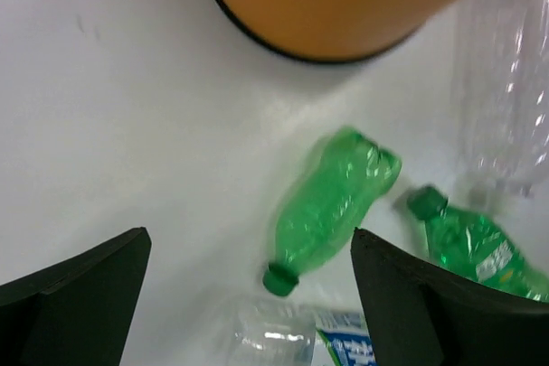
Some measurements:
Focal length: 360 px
Prompt: After a quarter turn clockwise of the image, which of the green bottle at [354, 173] or the labelled bottle at [317, 350] lies closer to the left edge? Format: JSON
Response: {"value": "the labelled bottle"}

Prompt: If you index the photo as a matrix with rows counted from the top, does the green bottle at [354, 173] sit in an earlier row than the labelled bottle at [317, 350]? Format: JSON
Response: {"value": "yes"}

